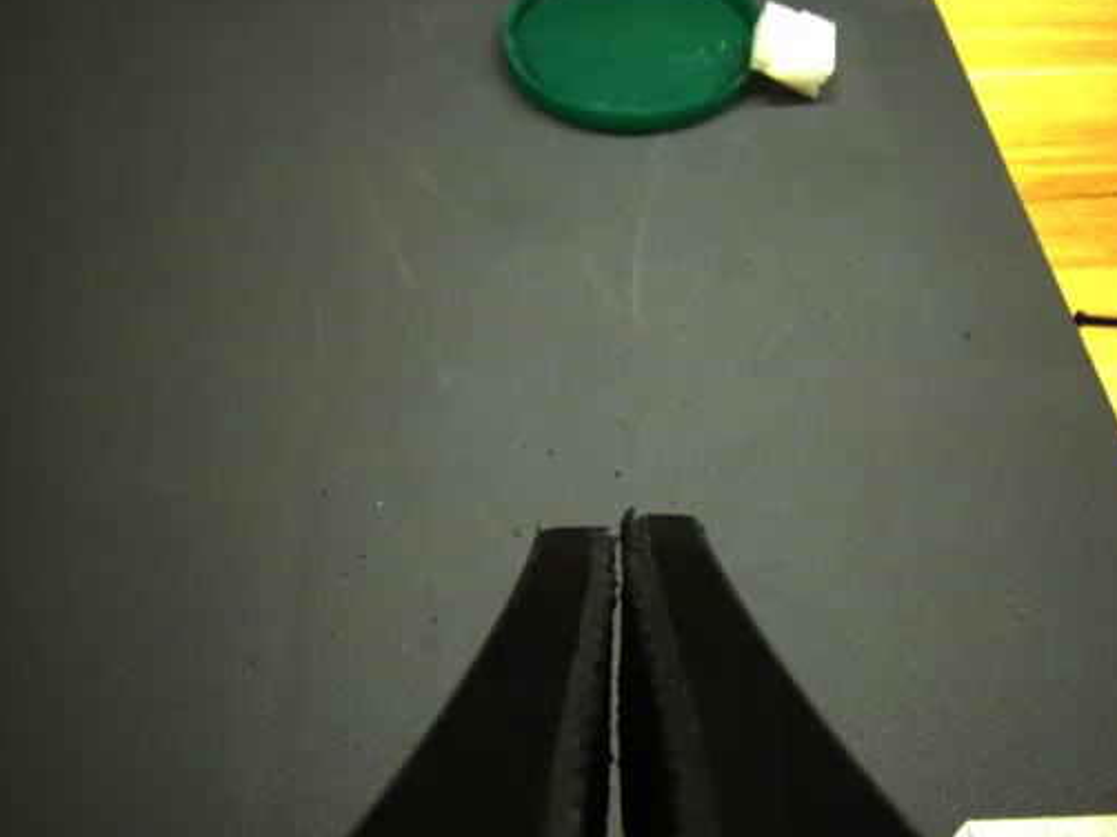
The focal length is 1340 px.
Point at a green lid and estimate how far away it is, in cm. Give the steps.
Location: (627, 41)
Edge pixels: (507, 43), (749, 43)
Size in pixels = 749 - 507 = 242 px
Physical size: about 7.0 cm
Depth = focal length * physical size / size in pixels = 1340 * 7.0 / 242 = 38.8 cm
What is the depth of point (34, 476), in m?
0.293
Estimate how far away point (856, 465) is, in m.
0.295
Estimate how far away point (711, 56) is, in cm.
38.0
